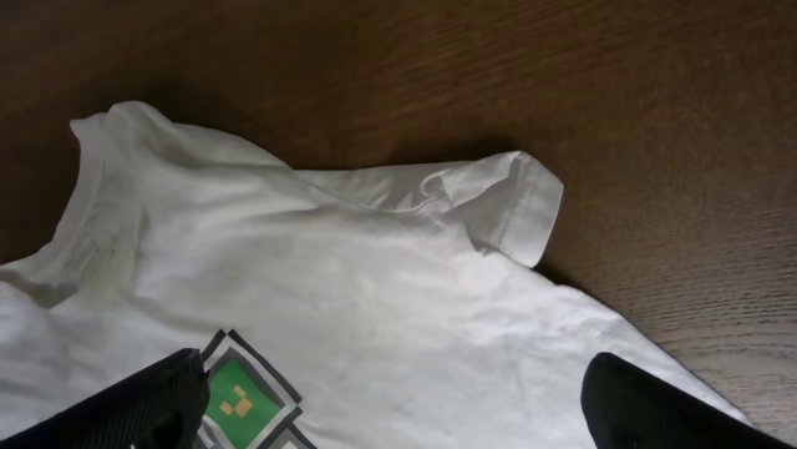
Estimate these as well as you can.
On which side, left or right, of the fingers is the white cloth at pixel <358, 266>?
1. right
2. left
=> 2
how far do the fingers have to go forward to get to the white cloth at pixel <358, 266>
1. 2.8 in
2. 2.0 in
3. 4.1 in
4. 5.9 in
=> 4
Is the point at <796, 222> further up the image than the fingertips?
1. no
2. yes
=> 2
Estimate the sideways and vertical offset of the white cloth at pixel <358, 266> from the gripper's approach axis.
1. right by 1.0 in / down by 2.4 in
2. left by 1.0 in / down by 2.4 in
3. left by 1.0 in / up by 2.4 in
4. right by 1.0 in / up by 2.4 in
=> 2
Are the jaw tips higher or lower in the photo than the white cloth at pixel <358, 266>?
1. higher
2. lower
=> 2
